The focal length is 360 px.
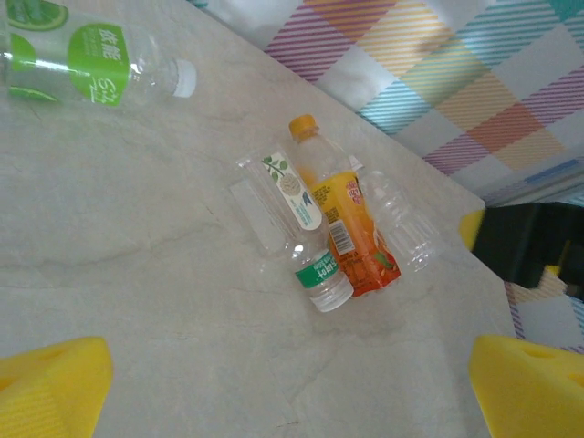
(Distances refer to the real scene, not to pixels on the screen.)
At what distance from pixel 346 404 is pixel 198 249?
20.5cm

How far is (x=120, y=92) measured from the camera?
28.1cm

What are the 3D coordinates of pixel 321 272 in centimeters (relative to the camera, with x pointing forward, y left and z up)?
(32.5, -3.1, -4.7)

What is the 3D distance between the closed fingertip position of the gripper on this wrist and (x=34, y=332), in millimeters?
204

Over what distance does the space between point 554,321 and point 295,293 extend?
564 millimetres

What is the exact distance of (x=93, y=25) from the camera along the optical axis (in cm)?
25.8

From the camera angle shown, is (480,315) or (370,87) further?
(480,315)

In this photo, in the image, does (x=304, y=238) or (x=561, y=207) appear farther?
(x=304, y=238)

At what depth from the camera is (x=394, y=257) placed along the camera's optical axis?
41.6 cm

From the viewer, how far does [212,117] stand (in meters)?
0.373

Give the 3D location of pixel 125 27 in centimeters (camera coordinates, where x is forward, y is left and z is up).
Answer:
(27.8, 12.6, 15.1)

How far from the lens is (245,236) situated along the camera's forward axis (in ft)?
1.124

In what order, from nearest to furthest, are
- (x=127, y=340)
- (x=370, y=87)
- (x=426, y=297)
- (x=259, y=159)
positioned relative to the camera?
(x=127, y=340) < (x=259, y=159) < (x=426, y=297) < (x=370, y=87)

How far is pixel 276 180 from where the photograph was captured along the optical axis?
0.311 m

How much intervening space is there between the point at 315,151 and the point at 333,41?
17.8cm

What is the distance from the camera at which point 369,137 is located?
0.552m

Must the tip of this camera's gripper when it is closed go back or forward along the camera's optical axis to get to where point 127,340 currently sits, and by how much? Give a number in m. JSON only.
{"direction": "forward", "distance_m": 0.156}

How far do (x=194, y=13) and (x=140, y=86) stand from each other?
18.7 cm

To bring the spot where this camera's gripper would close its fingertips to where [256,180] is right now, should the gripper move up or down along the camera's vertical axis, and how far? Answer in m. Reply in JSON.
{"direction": "up", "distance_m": 0.070}

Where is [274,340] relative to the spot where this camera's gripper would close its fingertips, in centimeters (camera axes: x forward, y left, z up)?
(22.8, 1.2, -7.3)

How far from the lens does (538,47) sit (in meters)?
0.458

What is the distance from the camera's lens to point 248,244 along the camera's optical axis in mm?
342

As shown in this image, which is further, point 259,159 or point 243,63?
point 243,63

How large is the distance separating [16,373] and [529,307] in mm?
809

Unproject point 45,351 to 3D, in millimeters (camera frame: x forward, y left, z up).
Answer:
(81, 55, -30)

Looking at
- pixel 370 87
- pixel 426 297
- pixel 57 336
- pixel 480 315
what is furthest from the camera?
pixel 480 315

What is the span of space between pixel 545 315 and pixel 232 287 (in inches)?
25.00
